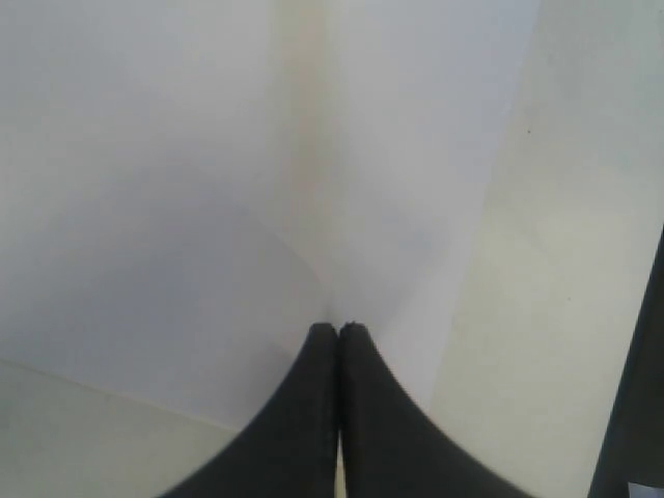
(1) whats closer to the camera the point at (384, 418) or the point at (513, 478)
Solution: The point at (384, 418) is closer.
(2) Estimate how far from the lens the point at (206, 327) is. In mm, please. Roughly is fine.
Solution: Depth: 116 millimeters.
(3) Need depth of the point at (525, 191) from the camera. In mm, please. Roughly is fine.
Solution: The camera is 183 millimeters from the point at (525, 191).
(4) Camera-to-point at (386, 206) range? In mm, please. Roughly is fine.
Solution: Roughly 148 millimeters.
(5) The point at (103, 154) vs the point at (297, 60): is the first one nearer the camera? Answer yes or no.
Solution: yes
